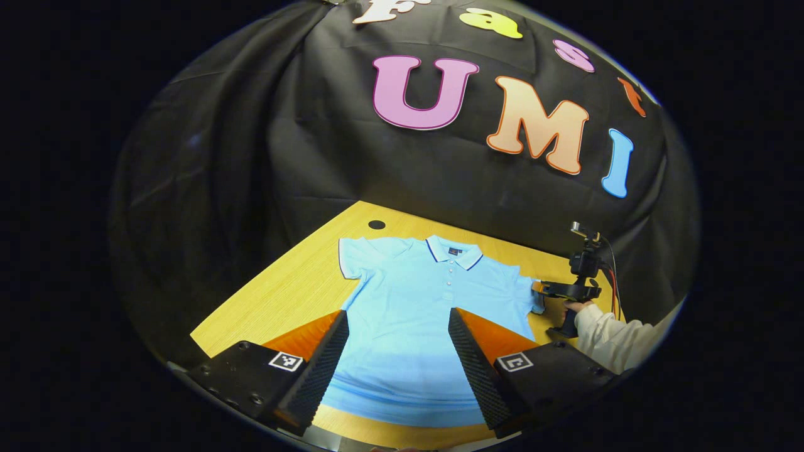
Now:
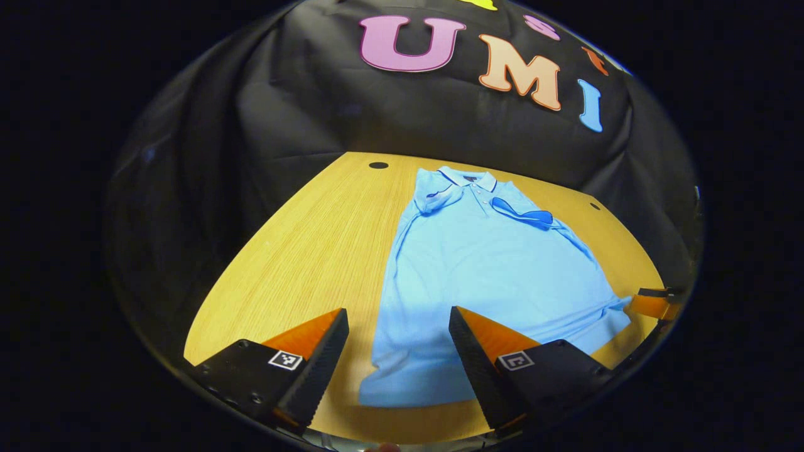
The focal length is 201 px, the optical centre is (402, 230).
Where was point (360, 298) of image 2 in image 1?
hidden
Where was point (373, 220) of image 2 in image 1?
[341, 283]
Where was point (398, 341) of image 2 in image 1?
hidden
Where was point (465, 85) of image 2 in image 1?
[472, 146]
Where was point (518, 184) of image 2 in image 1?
[508, 258]
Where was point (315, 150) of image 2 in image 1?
[331, 195]
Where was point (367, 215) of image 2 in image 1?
[339, 278]
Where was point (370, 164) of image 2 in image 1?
[370, 222]
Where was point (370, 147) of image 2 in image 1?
[379, 200]
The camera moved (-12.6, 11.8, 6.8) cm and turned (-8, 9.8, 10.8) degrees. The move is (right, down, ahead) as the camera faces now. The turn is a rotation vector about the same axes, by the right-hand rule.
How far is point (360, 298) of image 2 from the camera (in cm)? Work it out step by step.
Same point in image 1: hidden, so can't triangulate
Estimated depth ≈ 19.9 cm
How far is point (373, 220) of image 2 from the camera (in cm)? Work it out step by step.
Same point in image 1: (341, 283)
Lens distortion: too large to triangulate
Estimated depth ≈ 31.0 cm
